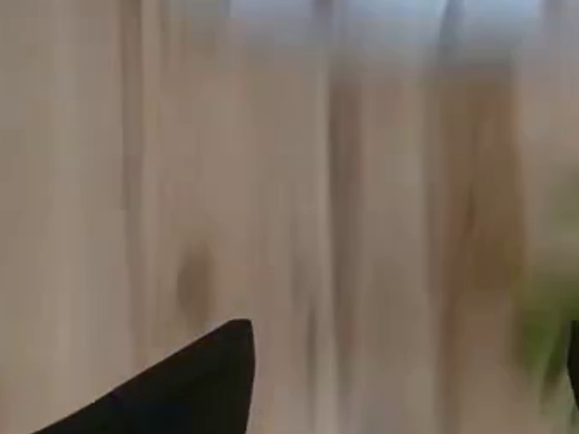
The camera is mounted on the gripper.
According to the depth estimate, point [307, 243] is two hundred sixty-two millimetres from the camera.
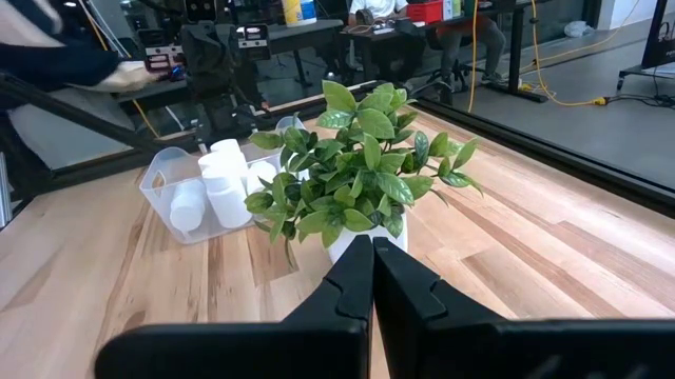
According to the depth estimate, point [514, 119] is two thousand eight hundred fifty-six millimetres from the camera.
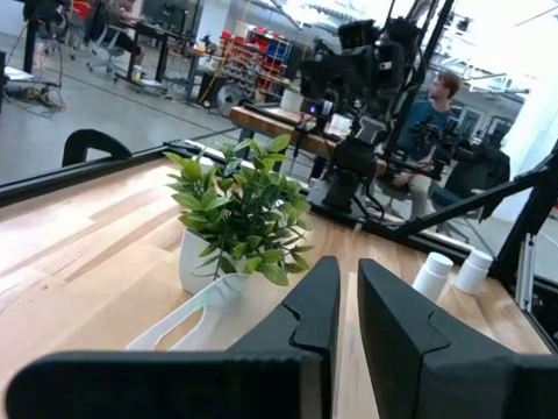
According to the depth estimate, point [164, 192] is six hundred twenty-two millimetres from the camera.
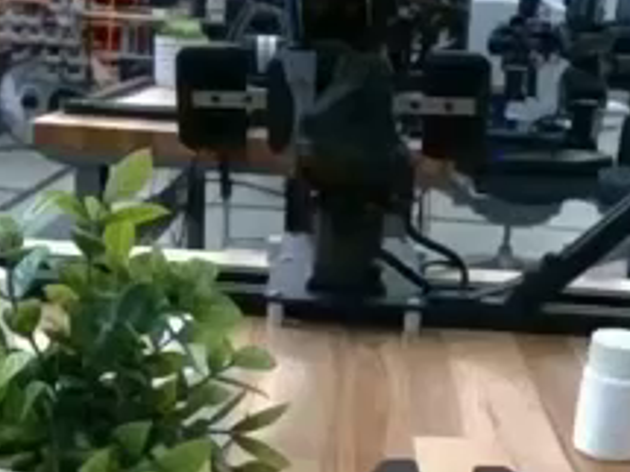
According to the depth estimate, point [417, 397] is six hundred thirteen millimetres from the camera.
